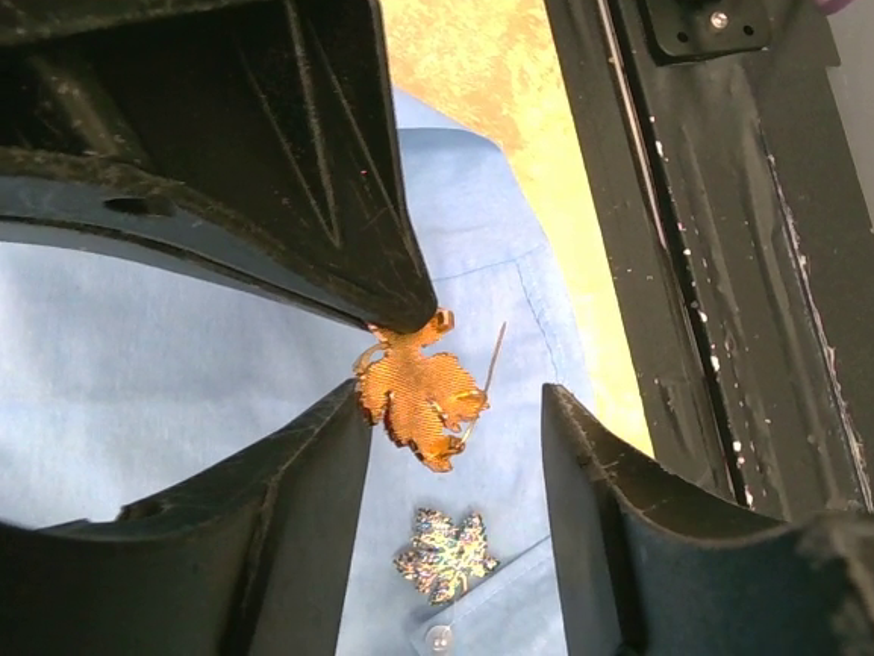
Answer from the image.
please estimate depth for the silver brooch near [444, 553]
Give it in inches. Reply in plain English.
The silver brooch near [444, 553] appears at a camera distance of 9.9in.

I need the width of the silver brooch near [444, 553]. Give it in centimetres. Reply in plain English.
The physical width of the silver brooch near [444, 553] comes out to 4.0cm.

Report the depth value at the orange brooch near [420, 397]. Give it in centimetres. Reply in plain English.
From where the picture was taken, the orange brooch near [420, 397] is about 14.4cm away.

